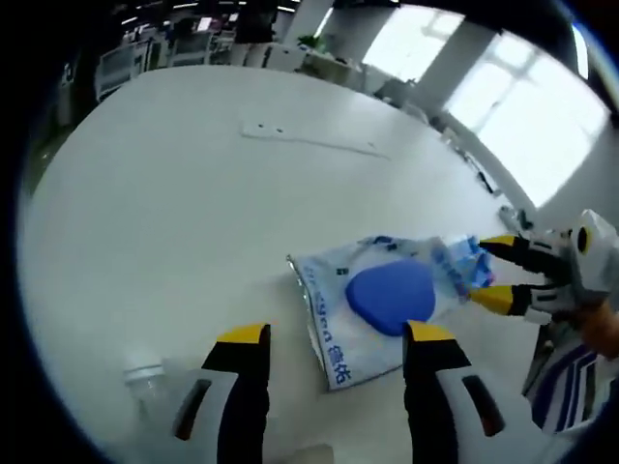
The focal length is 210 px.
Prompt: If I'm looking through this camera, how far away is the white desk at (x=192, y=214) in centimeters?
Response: around 16.0 cm

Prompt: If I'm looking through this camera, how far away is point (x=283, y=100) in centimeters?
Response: around 39.0 cm

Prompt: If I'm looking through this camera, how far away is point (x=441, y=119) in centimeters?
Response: around 201.1 cm

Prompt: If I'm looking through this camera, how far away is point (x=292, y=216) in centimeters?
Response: around 20.6 cm

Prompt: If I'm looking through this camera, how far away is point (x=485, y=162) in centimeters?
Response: around 170.5 cm

